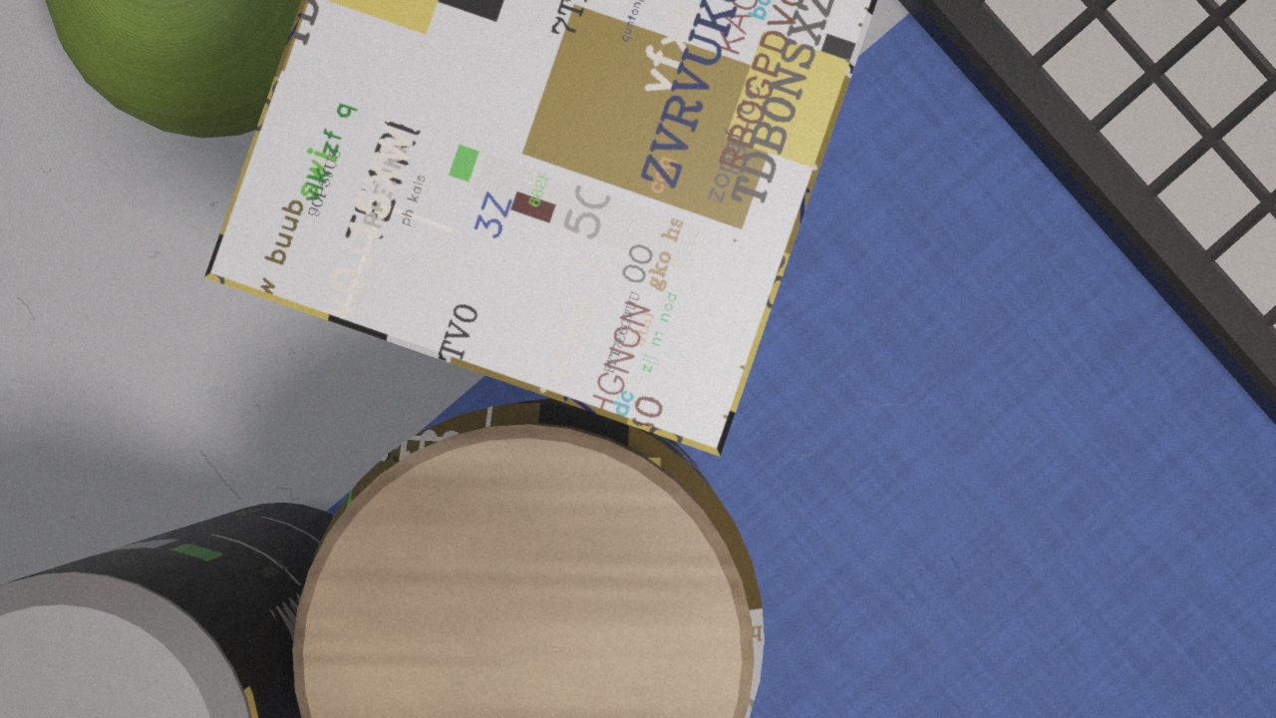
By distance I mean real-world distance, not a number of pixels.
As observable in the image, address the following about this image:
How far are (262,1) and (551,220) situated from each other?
143 mm

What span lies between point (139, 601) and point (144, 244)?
15.2 centimetres

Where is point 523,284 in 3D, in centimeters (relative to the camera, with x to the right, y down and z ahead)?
(-1.3, -0.9, 17.6)

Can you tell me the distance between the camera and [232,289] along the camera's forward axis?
34.5 centimetres

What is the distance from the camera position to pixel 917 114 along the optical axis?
345 millimetres

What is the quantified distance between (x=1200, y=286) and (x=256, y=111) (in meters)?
0.207

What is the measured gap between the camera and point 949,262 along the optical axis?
0.344 m

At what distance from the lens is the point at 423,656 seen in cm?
22.2

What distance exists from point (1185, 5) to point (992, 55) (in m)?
0.043

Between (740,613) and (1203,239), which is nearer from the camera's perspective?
(740,613)

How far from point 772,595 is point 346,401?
0.108m

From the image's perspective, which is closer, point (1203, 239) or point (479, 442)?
point (479, 442)

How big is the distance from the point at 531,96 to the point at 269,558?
12.6 cm

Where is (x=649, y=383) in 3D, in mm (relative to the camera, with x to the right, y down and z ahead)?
(1, 3, 176)

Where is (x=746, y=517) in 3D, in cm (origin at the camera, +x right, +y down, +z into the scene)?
(2.5, 3.6, 34.3)

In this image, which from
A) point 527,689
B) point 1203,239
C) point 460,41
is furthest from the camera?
point 1203,239

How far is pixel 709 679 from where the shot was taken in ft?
0.728

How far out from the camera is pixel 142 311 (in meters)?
0.345

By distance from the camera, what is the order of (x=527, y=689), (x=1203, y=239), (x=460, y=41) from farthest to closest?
(x=1203, y=239)
(x=527, y=689)
(x=460, y=41)

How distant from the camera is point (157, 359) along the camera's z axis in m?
0.344

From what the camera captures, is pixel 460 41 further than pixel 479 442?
No

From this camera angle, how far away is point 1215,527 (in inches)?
13.50

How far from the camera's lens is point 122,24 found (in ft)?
0.953
